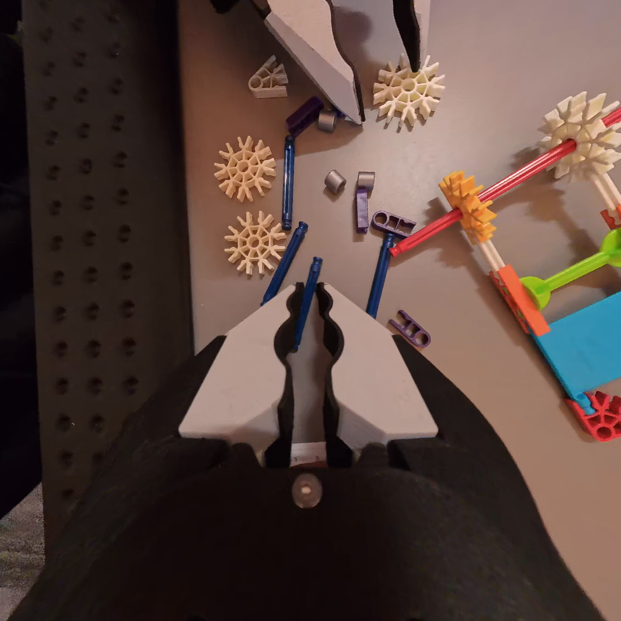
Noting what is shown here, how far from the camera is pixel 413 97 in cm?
14.9

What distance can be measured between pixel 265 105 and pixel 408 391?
7.20 inches

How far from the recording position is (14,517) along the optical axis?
3.852ft

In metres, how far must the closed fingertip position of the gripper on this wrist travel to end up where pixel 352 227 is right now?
0.042

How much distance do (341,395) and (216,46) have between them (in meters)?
0.225

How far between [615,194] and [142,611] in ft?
0.667

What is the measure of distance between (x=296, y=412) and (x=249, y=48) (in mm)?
227

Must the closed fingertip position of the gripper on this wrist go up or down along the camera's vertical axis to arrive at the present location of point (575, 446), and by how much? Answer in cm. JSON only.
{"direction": "down", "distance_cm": 8.5}

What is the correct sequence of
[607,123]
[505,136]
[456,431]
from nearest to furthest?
[456,431] < [607,123] < [505,136]

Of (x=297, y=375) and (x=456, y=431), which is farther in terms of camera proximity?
(x=297, y=375)

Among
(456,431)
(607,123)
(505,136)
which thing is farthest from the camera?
(505,136)

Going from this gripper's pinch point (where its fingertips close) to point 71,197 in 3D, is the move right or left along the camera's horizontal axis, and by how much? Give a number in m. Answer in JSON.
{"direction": "left", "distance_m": 0.143}

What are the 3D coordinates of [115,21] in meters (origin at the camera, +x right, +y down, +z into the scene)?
(-0.115, -0.170, 0.153)

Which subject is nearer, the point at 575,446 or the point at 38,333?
the point at 575,446

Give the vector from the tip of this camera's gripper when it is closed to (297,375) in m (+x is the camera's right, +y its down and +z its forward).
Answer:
(-0.009, 0.054, 0.004)

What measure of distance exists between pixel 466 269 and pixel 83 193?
0.227 metres

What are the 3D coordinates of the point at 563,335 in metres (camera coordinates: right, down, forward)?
(0.127, 0.012, 0.131)

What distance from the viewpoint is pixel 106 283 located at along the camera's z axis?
5.98 inches

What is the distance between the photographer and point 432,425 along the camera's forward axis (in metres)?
0.065

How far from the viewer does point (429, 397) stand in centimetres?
7.2

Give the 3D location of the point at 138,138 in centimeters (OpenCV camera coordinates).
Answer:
(-10.0, -10.0, 15.2)

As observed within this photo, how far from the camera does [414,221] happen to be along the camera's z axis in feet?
0.488

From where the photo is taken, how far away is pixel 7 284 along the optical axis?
0.535 feet

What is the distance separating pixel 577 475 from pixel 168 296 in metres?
0.241

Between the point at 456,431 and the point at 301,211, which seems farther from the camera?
the point at 301,211

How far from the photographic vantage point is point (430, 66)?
144mm

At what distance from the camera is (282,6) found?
0.106 meters
